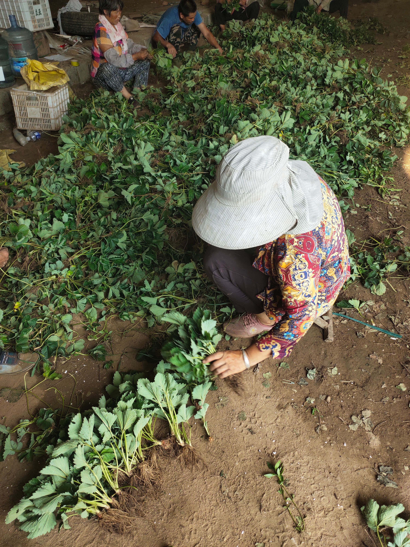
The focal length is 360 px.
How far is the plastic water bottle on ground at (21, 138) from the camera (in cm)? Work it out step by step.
Edges: (13, 128), (27, 144)
Actual size ≈ 21.4 cm
Apparent size = sqrt((27 - 13)^2 + (144 - 128)^2) = 21 px
Distance = focal length * actual size / apparent size = 360 * 21.4 / 21 = 366.9 cm
